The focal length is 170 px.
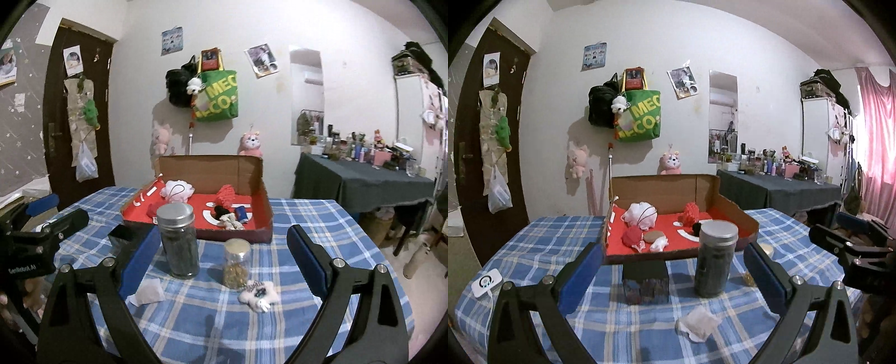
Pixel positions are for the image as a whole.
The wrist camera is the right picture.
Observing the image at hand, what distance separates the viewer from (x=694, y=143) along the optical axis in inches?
55.06

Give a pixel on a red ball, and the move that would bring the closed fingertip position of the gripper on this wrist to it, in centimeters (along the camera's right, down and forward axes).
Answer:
(631,236), offset (-9.8, 6.5, 26.1)

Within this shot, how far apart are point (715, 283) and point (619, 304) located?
6.24 inches

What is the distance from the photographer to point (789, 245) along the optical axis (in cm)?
38.3

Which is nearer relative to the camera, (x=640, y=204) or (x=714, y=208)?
(x=640, y=204)

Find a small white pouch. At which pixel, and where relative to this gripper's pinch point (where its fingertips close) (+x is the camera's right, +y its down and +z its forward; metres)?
(698, 323), offset (0.038, 0.149, 0.062)

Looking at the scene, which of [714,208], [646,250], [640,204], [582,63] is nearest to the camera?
[646,250]

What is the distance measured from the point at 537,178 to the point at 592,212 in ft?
2.06

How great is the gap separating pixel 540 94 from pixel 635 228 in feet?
5.08

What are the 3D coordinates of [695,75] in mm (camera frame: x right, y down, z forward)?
(202, -1031, 1226)

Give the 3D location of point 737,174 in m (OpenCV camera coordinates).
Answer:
(0.507, -0.155, 1.271)

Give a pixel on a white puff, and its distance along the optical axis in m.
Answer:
[639, 215], 0.463 m

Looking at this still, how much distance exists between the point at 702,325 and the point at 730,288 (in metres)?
0.10

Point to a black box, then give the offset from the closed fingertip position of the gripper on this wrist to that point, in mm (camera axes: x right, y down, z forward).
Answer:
[645, 282], offset (-39, 91, 90)

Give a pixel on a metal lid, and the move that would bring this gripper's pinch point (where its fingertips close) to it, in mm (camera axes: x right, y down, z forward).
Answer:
(718,229), offset (67, 16, 107)

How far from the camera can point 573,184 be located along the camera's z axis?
128.5 cm

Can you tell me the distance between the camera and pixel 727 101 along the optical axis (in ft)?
4.40

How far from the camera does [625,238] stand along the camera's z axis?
0.38 metres

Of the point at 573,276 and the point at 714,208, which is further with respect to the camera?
the point at 714,208

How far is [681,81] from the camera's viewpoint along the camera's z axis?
1222 millimetres

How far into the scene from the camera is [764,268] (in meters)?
0.08

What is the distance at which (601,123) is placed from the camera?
3.584 feet

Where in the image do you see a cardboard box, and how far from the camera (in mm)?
(728, 207), 514 mm
